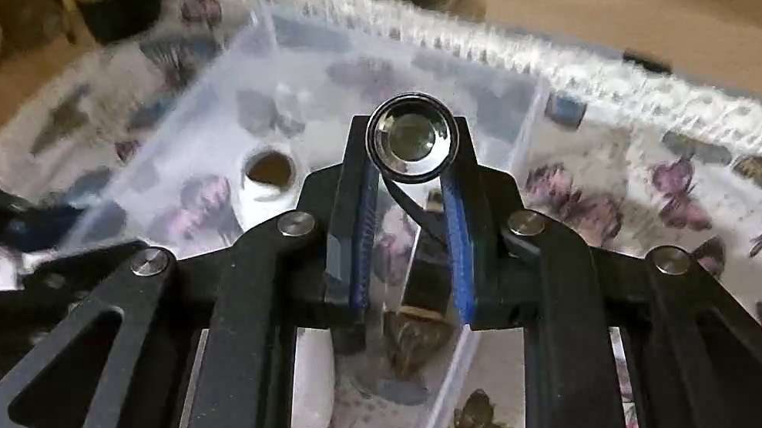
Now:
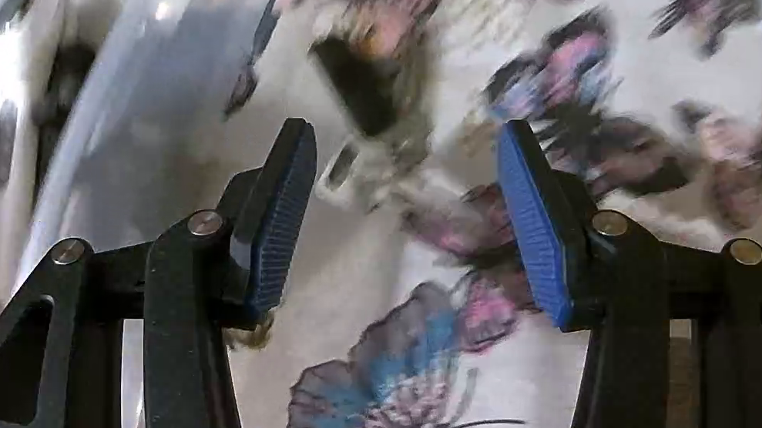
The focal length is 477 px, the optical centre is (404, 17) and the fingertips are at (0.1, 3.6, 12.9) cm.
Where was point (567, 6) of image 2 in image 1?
[699, 236]
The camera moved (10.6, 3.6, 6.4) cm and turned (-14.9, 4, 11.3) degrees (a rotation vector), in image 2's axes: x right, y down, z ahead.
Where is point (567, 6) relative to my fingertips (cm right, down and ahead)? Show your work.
In image 1: (699, 236)
Lens distortion: too large to triangulate
Depth ≈ 19.0 cm
Right of the camera ≈ 6.8 cm
Down from the camera ≈ -0.5 cm
From the fingertips = (right, down, depth) − fingertips = (6.8, -0.5, 19.0) − (0.1, 3.6, 12.9) = (6.7, -4.1, 6.1) cm
Would closing now pinch that exact spot? no
